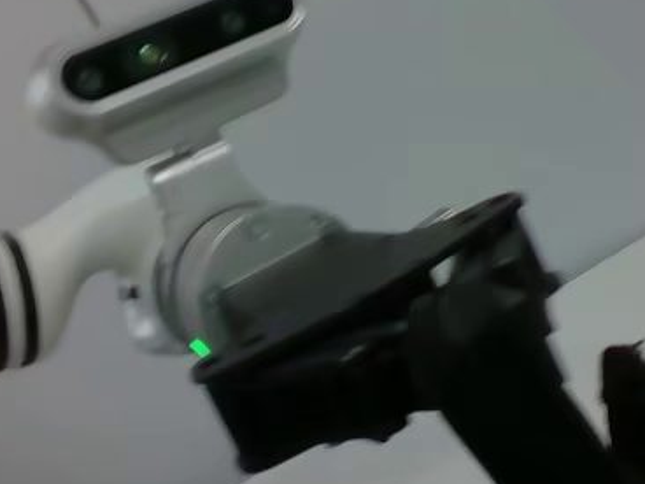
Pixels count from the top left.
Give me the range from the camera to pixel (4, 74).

30.7 inches

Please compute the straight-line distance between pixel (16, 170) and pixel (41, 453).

8.7 inches

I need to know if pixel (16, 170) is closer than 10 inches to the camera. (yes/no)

no

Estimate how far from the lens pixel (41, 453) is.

33.7 inches

